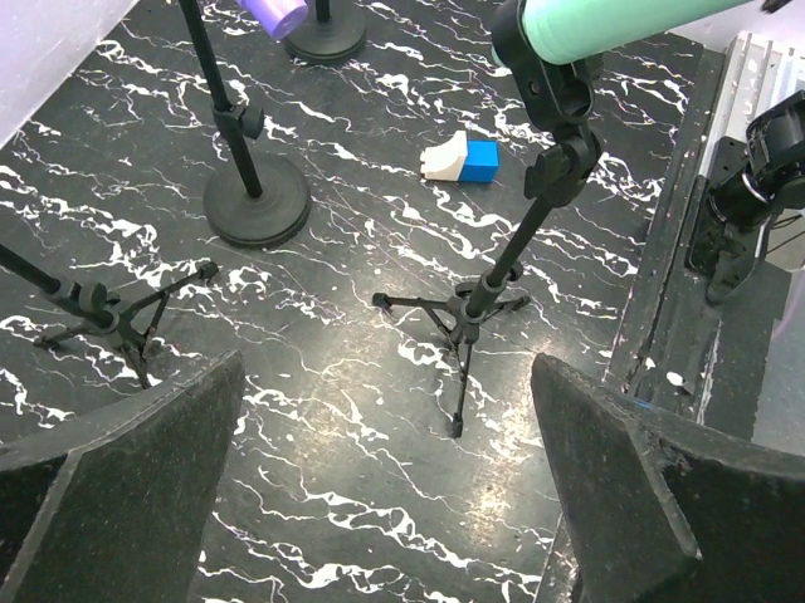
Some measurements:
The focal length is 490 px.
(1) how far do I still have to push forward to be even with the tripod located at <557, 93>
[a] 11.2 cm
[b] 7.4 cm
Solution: [a] 11.2 cm
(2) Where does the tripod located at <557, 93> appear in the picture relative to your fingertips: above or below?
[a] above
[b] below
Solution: [a] above
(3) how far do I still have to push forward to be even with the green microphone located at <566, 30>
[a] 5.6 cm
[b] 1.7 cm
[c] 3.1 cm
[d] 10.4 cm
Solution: [d] 10.4 cm
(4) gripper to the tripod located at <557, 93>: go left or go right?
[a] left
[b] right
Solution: [b] right
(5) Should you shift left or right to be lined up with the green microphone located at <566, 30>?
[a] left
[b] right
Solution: [b] right
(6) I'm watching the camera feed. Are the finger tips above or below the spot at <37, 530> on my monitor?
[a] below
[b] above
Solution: [b] above
